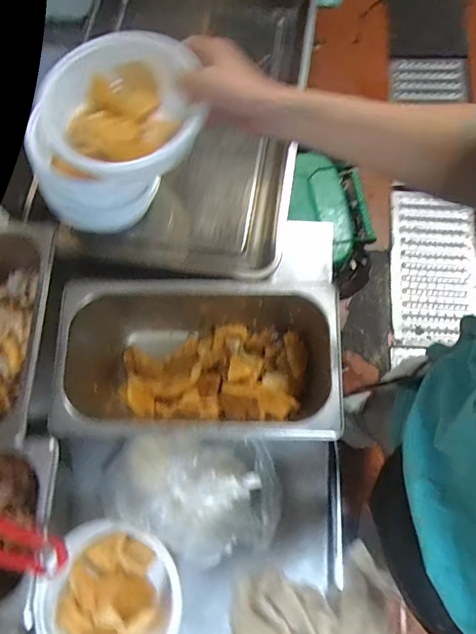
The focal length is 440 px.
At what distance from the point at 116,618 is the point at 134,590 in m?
0.036

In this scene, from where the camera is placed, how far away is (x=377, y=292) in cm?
147.0

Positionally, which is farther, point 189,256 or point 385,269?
point 385,269

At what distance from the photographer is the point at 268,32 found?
2.514 feet

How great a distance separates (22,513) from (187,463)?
0.212m

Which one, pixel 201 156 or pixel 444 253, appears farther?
pixel 444 253

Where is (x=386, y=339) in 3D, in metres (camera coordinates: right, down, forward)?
(0.485, 0.073, 1.442)

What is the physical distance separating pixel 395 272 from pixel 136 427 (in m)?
1.274

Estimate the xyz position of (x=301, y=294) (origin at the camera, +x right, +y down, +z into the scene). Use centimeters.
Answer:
(7.3, -2.6, 50.2)

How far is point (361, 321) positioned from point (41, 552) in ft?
3.834

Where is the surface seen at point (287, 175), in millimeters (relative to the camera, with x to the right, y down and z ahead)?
(71, -204, 635)

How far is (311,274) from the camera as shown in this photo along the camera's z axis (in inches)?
26.08

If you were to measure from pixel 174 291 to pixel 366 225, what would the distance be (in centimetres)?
68.9

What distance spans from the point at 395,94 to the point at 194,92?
1.529m

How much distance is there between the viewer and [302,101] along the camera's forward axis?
0.421 meters

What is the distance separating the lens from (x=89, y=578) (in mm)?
565

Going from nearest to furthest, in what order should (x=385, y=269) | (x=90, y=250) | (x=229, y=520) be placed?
(x=229, y=520) < (x=90, y=250) < (x=385, y=269)

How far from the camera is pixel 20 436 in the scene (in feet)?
1.605

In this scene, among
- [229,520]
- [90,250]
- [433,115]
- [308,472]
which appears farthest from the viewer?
[90,250]

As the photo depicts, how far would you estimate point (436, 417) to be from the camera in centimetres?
39.9

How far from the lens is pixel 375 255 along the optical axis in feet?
5.031

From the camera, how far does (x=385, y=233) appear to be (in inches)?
60.57

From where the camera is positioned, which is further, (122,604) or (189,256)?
(189,256)
